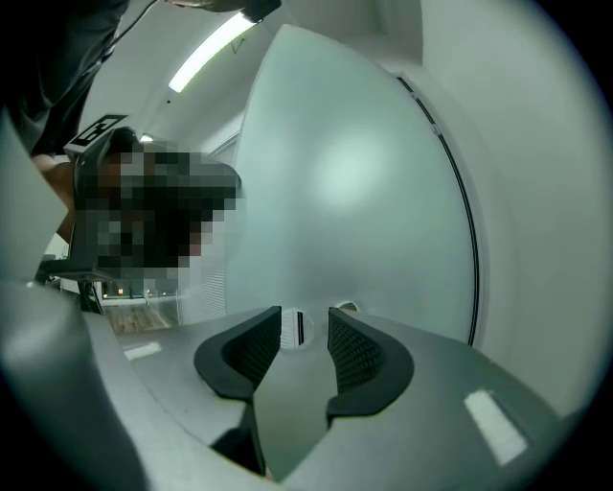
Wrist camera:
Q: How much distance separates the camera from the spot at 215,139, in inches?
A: ~54.1 in
